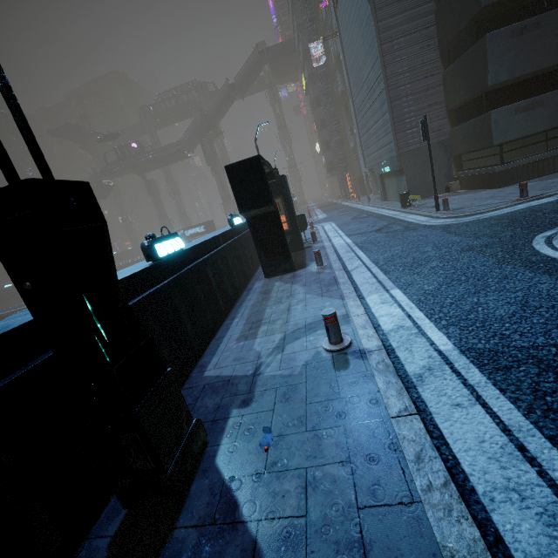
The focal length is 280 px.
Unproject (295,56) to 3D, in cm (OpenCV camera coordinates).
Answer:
(292, -4035, 5053)

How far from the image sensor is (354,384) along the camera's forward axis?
11.6 feet

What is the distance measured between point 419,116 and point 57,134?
73.6 meters

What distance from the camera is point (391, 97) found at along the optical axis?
16203 mm

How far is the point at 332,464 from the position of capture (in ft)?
8.50

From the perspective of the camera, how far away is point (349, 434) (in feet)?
9.33

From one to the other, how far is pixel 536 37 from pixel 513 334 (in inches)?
618

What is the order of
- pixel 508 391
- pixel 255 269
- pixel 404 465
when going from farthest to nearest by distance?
pixel 255 269, pixel 508 391, pixel 404 465

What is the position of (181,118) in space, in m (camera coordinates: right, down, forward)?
(-24.67, -40.83, 70.81)

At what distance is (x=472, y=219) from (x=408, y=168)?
9060 mm

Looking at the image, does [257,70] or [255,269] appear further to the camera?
[257,70]

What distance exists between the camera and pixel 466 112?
15.2 metres

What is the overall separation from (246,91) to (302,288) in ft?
192

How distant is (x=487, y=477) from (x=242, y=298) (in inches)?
273

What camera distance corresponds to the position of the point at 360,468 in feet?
8.13

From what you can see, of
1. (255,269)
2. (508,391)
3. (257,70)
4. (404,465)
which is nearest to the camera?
(404,465)

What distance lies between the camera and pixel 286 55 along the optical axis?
48062 mm

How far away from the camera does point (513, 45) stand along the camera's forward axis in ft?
39.0

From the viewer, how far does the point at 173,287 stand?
16.9ft

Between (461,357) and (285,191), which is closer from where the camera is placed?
(461,357)

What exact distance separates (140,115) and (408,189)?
73.7m

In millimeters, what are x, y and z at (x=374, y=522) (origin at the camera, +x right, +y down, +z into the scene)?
(706, 1803, 2064)

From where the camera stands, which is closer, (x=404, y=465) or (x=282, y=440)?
(x=404, y=465)
